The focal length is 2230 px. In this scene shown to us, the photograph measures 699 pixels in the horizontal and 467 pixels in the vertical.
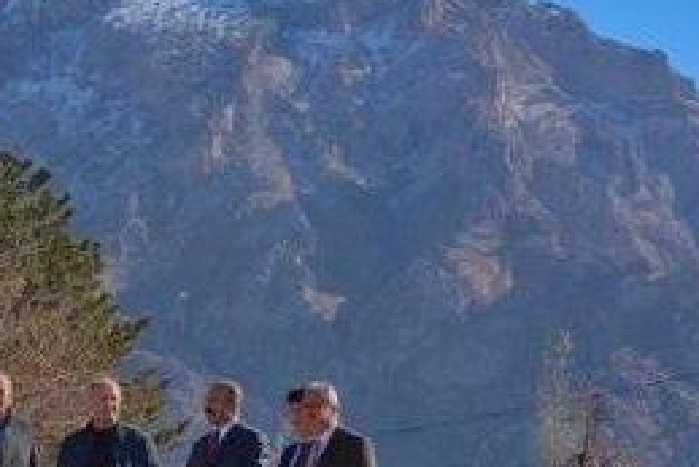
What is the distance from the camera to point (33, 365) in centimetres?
3866

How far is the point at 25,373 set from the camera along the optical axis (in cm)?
3840

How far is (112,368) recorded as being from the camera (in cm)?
4705

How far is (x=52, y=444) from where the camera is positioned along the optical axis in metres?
38.5

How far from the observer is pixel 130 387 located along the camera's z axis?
48.6 metres

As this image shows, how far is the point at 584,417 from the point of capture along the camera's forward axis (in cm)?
6192

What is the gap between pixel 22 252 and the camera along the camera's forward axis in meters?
44.2

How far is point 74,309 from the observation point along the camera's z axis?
1814 inches

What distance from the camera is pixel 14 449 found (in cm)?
1253
